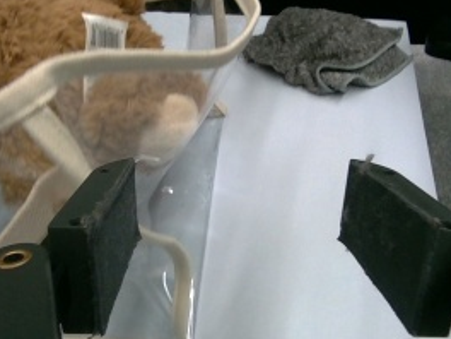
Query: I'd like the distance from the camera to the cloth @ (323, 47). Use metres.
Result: ~0.419 m
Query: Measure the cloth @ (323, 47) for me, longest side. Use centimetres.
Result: ~15.9 cm
